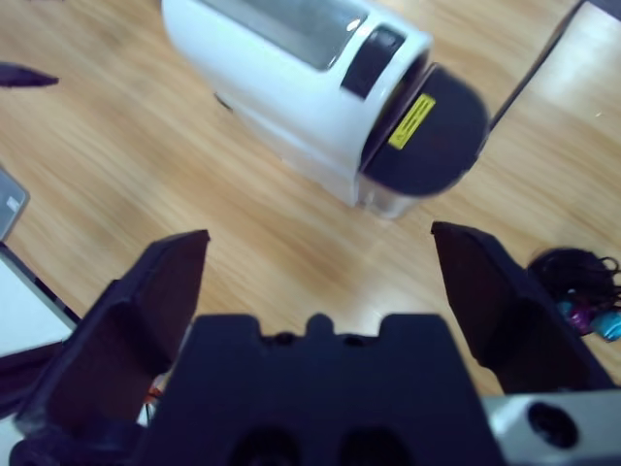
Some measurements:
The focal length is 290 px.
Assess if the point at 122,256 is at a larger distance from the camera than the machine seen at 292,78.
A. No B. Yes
B

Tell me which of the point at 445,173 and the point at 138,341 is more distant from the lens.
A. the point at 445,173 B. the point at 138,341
A

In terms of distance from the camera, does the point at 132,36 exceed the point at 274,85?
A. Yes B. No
A

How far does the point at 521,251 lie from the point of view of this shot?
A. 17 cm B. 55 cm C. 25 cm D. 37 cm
D

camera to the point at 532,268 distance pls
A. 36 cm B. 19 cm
A

